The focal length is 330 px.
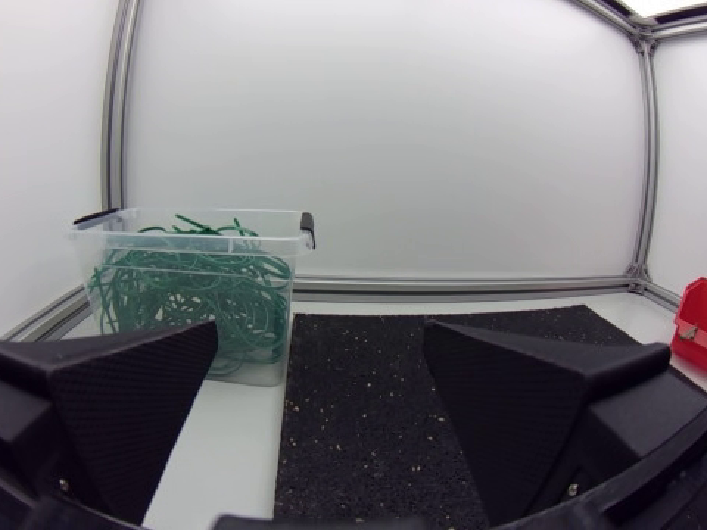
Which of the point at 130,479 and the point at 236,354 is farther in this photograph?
the point at 236,354

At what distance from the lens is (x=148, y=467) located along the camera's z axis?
5.9cm

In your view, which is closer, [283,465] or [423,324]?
[283,465]

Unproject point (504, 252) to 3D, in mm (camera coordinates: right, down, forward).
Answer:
(334, -23, 685)

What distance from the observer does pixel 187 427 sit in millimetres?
266

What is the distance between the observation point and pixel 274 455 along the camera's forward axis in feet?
0.84

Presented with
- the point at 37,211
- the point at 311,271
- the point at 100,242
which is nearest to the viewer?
the point at 100,242

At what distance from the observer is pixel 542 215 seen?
2.211ft

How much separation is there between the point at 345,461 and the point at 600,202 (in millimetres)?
847

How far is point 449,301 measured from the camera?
0.64m

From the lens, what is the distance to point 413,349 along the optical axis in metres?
0.44

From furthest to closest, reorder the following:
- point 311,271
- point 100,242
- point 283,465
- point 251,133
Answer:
point 311,271
point 251,133
point 100,242
point 283,465

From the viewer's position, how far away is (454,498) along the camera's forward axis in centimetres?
20.9

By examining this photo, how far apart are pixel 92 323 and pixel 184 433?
0.29 metres

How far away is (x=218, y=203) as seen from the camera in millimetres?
581

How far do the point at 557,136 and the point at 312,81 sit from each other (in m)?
0.55

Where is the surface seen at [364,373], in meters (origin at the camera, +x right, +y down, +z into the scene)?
(0.015, 0.128, 0.380)

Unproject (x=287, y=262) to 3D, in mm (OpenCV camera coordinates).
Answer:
(-60, -2, 302)

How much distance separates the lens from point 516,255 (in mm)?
692

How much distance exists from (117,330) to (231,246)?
19.3 cm

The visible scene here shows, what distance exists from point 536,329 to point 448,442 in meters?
0.33

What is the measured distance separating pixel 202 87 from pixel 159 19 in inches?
7.79

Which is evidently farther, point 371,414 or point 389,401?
point 389,401
